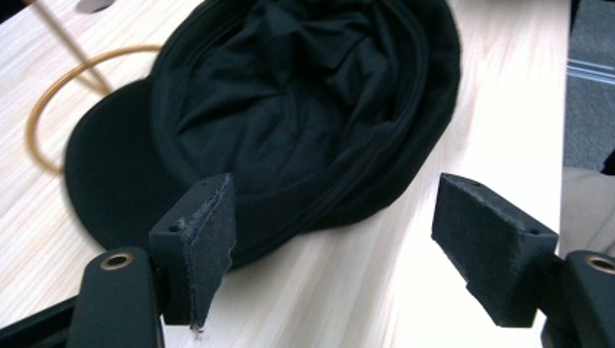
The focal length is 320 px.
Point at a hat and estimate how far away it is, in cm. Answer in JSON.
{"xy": [295, 96], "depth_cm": 24.6}
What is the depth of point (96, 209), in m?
0.205
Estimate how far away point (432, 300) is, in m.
0.185
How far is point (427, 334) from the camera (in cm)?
17.6
